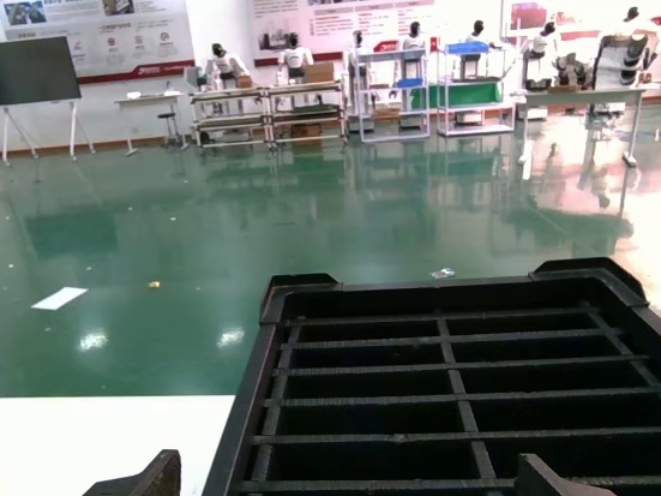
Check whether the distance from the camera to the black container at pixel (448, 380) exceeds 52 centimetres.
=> no
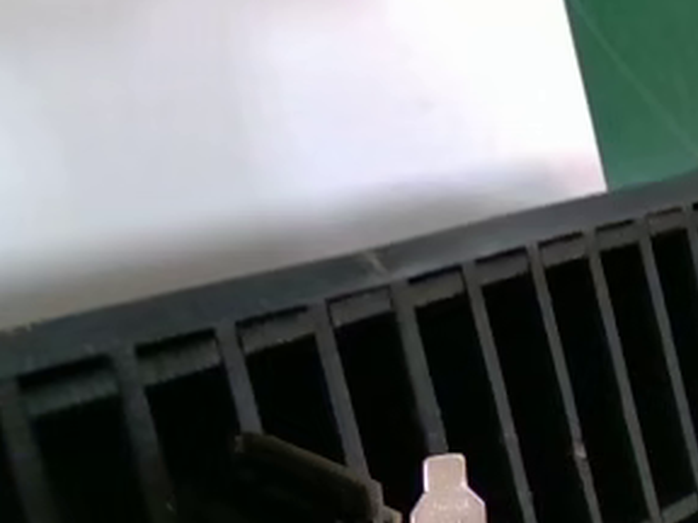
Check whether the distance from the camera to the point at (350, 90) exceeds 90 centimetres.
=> no
